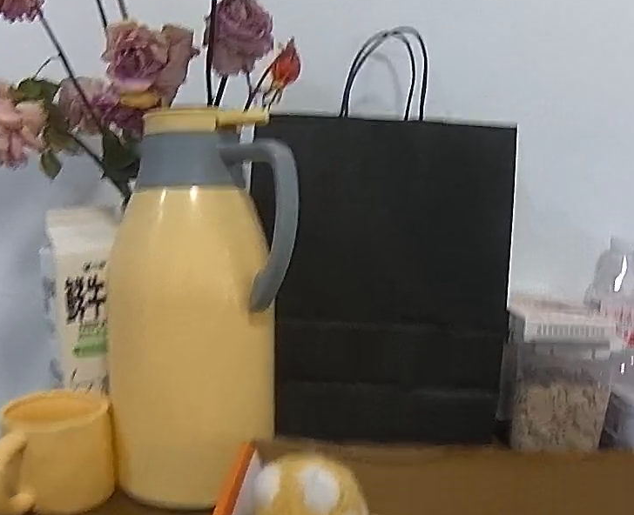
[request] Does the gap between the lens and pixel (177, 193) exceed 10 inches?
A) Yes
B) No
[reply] A
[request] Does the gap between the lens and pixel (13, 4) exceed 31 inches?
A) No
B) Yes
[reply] A
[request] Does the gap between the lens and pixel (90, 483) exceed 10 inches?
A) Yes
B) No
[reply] A
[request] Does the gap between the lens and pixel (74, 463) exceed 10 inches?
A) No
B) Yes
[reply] B
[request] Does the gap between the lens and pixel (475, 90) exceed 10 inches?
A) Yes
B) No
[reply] A
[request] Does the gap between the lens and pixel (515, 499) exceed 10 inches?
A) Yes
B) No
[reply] A
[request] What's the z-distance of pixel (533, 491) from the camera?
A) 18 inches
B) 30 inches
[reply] A
